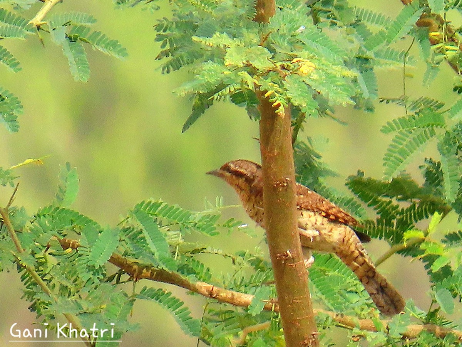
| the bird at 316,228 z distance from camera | 52.7 cm |
